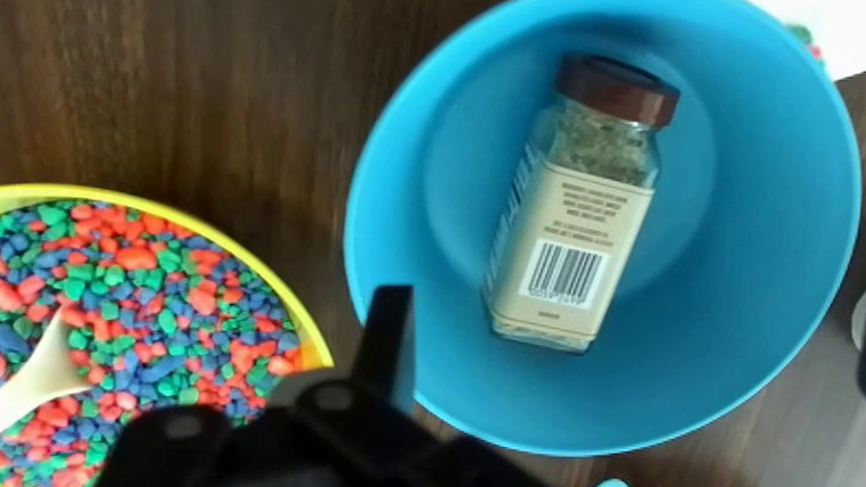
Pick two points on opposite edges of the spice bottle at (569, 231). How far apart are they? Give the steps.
Physical size ~ 10.7 cm
Edges: (534, 345), (621, 67)
Apparent size = sqrt((621 - 534)**2 + (345 - 67)**2) = 291 px
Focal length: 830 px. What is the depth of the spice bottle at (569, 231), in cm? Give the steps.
Depth = focal length * physical size / apparent size = 830 * 10.7 / 291 = 30.5 cm
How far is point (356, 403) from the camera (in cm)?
11.3
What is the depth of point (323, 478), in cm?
11.1
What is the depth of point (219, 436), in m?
0.10
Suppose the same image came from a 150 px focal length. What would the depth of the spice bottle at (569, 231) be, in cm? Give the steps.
Depth = focal length * physical size / apparent size = 150 * 10.7 / 291 = 5.5 cm
